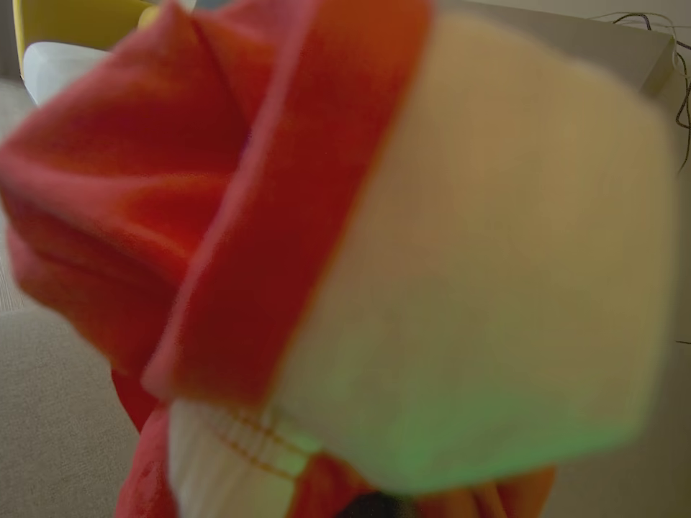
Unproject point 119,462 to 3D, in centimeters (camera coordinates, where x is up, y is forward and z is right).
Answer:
(-12.8, 20.5, -14.1)

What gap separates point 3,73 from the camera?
2.180 metres

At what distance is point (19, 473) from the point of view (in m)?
0.185

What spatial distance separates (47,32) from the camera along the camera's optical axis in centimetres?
176.0

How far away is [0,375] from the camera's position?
231 millimetres

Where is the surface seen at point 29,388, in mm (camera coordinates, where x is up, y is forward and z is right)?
(-94, 228, -227)

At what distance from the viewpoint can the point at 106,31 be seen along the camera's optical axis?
74.81 inches

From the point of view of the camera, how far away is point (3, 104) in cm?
170.8

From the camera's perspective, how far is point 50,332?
274 mm

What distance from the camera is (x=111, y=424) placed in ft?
0.732

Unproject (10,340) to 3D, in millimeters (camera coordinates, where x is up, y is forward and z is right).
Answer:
(-68, 258, -276)

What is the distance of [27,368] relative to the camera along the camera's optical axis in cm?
24.1

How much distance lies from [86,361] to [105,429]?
0.068 metres
